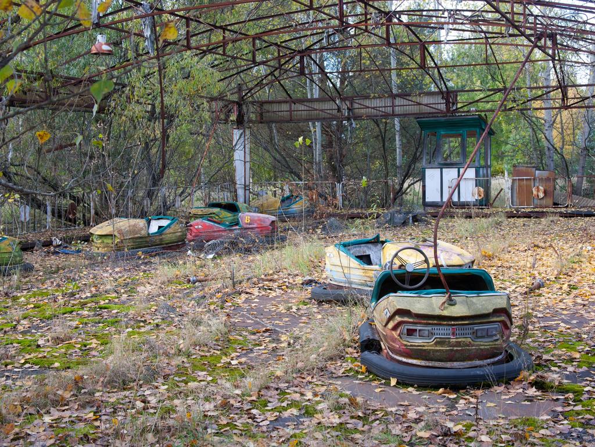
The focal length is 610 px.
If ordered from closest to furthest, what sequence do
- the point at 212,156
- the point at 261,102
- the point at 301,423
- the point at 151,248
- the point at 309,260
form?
the point at 301,423
the point at 309,260
the point at 151,248
the point at 261,102
the point at 212,156

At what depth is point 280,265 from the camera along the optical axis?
919cm

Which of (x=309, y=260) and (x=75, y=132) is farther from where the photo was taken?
(x=75, y=132)

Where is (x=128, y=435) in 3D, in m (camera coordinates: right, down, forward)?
(-0.93, 1.16, 3.34)

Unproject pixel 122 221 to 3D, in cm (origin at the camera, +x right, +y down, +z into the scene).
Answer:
(-315, -4, 1089)

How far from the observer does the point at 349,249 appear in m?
7.29

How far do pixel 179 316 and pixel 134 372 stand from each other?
191 cm

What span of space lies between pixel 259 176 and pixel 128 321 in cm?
1890

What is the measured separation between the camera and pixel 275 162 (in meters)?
24.3

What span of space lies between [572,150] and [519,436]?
90.5ft

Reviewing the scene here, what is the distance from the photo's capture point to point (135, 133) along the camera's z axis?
1449 cm

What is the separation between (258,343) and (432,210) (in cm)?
1179

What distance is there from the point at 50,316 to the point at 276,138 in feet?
54.2

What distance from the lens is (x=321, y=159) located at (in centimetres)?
2062

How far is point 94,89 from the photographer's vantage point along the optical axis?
187 centimetres

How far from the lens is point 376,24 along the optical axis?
10938 millimetres

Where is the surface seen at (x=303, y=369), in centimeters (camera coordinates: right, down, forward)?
(5, 112, 467)

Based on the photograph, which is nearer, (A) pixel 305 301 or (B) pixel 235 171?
(A) pixel 305 301

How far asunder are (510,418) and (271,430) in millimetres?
1410

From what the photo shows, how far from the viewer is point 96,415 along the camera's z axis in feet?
12.2

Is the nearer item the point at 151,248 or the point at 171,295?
the point at 171,295

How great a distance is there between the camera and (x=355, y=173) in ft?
81.4

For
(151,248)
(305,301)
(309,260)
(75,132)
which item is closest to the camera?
(305,301)
